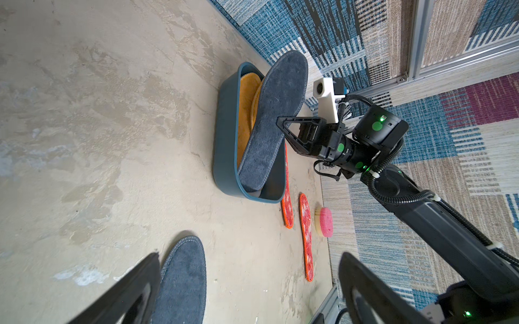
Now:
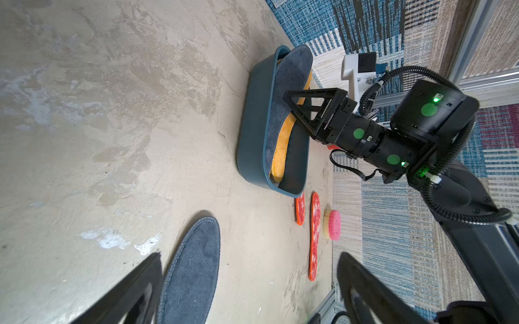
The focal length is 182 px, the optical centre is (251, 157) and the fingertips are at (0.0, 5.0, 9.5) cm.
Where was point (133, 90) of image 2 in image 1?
[98, 127]
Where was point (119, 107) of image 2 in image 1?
[84, 146]
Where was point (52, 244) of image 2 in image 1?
[25, 290]
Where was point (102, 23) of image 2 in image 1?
[60, 70]
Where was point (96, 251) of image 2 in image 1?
[73, 290]
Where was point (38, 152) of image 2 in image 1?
[3, 203]
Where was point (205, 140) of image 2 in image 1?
[178, 162]
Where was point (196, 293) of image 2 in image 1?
[184, 315]
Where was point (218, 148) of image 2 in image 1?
[193, 168]
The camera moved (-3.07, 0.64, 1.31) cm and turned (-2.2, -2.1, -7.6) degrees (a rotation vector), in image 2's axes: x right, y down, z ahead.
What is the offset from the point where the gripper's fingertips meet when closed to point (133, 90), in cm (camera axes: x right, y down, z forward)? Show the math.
Same point in image 1: (98, 127)
Lens distortion: small
Without the rotation = (98, 127) rotated by (2.2, 2.1, 7.6) degrees = (113, 102)
Disparity in x = 113 - 133 = -20 px
Pixels from centre = 113 - 251 = -138 px
Depth = (focal length * move right - pixels from centre * move ahead) / disparity = (182 * (-3.07) - (-138) * 1.31) / (-20) = (-558.74 - (-180.78)) / (-20) = -377.96 / (-20) = 18.9 cm
Right of the camera: about -12.2 cm
Down from the camera: about -6.5 cm
Offset = (right, down, depth) - fingertips = (-12.2, -6.5, 18.9) - (0.0, 5.0, 9.5) = (-12.2, -11.5, 9.4) cm
If I closed now, would that point be between the fingertips? no
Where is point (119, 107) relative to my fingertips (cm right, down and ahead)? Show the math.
Same point in image 1: (84, 146)
Lens distortion: small
Without the rotation = (84, 146) rotated by (2.2, 2.1, 7.6) degrees = (98, 118)
Disparity in x = 98 - 119 = -21 px
Pixels from centre = 98 - 251 = -153 px
Depth = (focal length * move right - pixels from centre * move ahead) / disparity = (182 * (-3.07) - (-153) * 1.31) / (-21) = (-558.74 - (-200.43)) / (-21) = -358.31 / (-21) = 17.1 cm
Right of the camera: about -12.4 cm
Down from the camera: about -4.4 cm
Offset = (right, down, depth) - fingertips = (-12.4, -4.4, 17.1) - (0.0, 5.0, 9.5) = (-12.4, -9.4, 7.6) cm
If I closed now, would that point be between the fingertips? no
